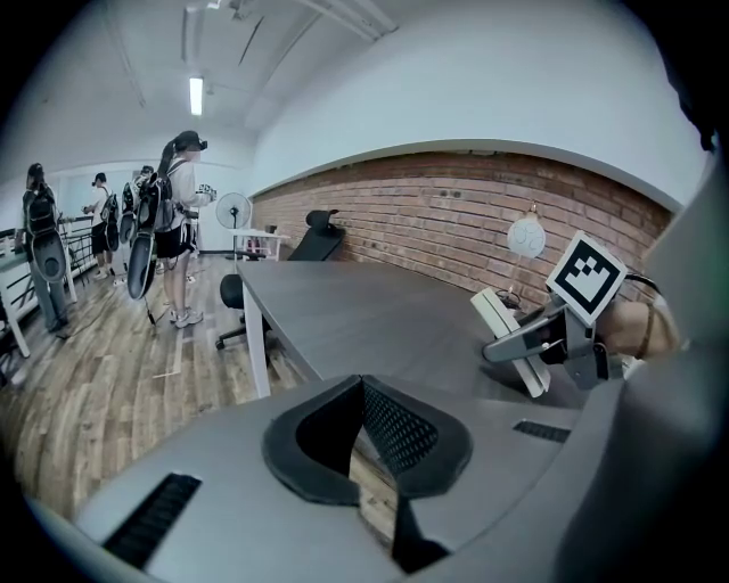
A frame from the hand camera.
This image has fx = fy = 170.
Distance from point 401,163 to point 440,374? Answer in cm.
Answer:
112.4 centimeters.
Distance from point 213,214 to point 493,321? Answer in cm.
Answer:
487.5 centimeters.
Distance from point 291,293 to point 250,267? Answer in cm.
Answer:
24.1 centimeters.
